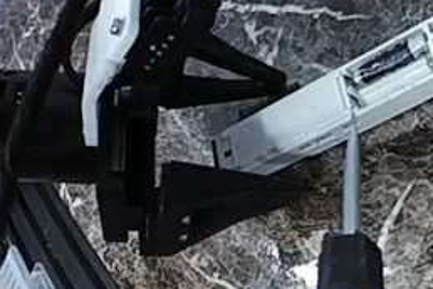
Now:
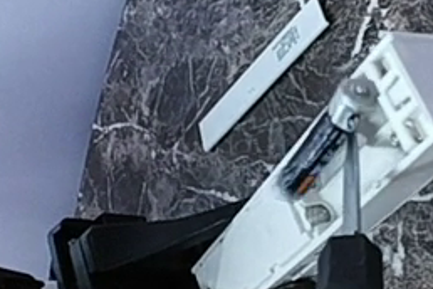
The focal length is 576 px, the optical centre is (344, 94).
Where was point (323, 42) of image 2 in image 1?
out of view
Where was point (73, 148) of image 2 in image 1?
out of view
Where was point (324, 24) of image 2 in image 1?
out of view
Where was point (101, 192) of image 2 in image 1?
out of view
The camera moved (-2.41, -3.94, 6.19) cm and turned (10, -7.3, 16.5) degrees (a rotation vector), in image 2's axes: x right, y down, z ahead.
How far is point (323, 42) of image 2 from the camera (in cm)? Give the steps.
Same point in image 1: out of view, so can't triangulate
Estimated depth ≈ 36.8 cm
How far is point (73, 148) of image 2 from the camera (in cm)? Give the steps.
Same point in image 1: out of view, so can't triangulate
Estimated depth ≈ 66.6 cm
